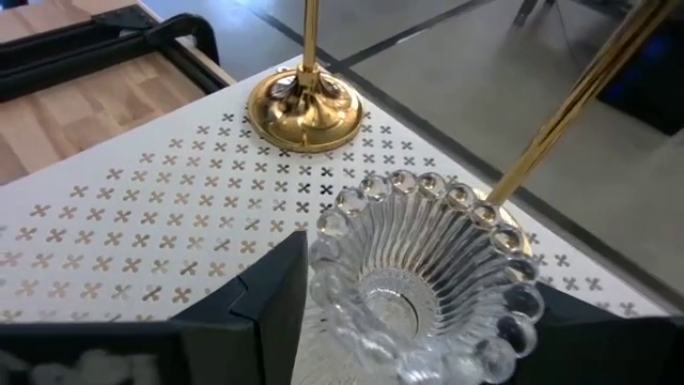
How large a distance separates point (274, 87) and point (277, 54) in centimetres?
190.2

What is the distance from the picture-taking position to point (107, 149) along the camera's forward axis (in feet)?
0.568

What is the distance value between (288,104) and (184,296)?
4.24 inches

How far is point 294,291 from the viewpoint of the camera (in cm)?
8.6

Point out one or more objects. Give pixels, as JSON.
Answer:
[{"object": "clear ribbed glass holder", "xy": [429, 279]}]

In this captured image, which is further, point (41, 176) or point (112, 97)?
point (112, 97)

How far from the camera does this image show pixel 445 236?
0.087m

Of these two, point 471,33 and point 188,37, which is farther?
point 471,33

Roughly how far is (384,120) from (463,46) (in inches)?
91.61

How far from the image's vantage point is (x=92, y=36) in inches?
16.71

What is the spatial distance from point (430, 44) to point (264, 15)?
1.060 metres

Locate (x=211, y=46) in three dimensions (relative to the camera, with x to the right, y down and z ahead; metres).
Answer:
(-0.173, -0.191, 0.465)

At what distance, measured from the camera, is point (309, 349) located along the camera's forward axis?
0.129 meters

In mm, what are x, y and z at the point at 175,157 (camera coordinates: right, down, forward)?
(-84, -16, 176)

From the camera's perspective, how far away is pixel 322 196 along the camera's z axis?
0.563ft

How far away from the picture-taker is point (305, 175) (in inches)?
7.01

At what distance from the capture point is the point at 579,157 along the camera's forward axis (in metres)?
1.734

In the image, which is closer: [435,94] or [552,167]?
[552,167]
